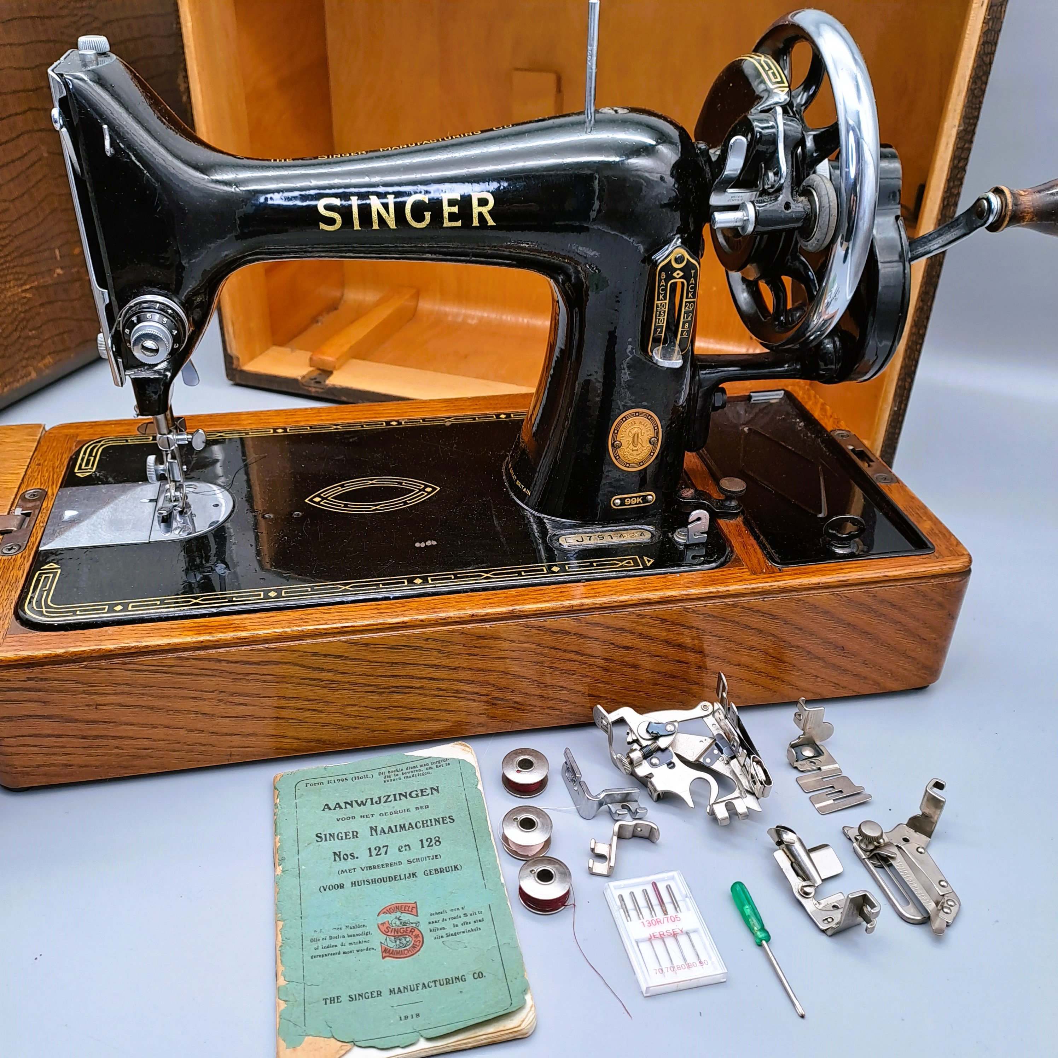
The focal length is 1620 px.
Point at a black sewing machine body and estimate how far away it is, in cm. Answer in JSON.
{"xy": [591, 373], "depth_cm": 70.9}
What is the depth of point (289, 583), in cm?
69.1
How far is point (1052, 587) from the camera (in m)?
0.839
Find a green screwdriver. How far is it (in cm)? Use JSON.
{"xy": [761, 935], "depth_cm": 63.3}
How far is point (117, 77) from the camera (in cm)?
63.7
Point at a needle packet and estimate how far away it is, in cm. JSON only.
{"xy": [663, 933], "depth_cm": 63.4}
